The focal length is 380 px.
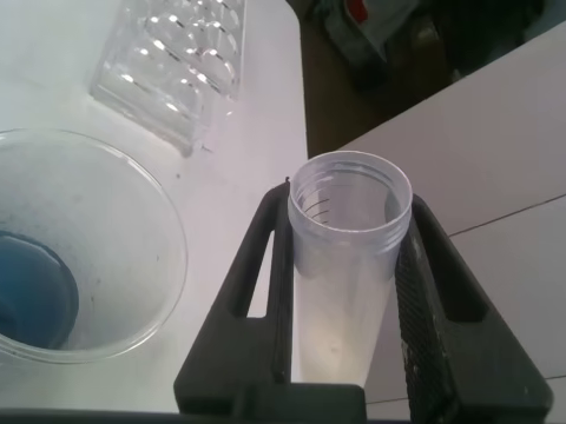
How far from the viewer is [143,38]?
249 mm

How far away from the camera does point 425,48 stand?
2.926 meters

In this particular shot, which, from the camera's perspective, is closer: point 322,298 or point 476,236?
point 322,298

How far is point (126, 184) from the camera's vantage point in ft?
0.524

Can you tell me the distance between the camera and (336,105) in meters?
2.719

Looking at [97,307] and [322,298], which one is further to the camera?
[97,307]

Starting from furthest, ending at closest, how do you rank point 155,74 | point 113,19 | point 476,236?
point 476,236 > point 113,19 > point 155,74

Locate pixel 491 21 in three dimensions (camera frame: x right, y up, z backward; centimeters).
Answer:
(159.2, 145.6, -280.9)

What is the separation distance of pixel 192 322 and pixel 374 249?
19.3 centimetres

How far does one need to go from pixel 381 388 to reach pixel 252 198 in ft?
2.861

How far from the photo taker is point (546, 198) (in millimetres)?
889

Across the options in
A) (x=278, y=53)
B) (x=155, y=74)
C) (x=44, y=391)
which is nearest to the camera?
(x=44, y=391)

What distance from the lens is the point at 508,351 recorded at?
0.069 metres

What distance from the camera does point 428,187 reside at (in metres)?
1.090

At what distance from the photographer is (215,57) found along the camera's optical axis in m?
0.294

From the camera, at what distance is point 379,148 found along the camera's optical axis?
1.195 meters

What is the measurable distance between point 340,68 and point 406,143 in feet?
7.173

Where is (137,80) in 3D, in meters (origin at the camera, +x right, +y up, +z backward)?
(-0.100, 0.091, -0.272)

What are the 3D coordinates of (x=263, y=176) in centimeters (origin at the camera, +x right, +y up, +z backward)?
(-1.9, 3.6, -39.4)

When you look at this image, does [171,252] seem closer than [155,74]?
Yes

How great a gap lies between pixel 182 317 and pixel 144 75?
0.166 metres

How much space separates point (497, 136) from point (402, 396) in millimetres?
730

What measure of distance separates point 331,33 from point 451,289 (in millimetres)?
3278
